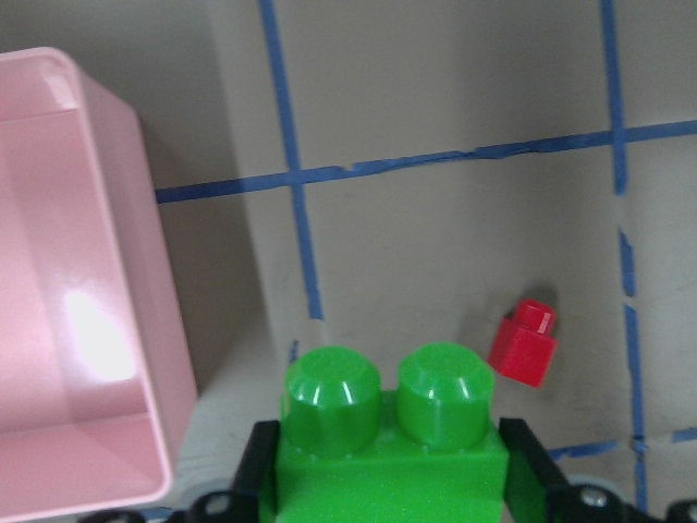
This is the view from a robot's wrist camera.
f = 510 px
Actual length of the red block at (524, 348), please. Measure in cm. 5.9cm
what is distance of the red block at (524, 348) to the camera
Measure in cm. 36.4cm
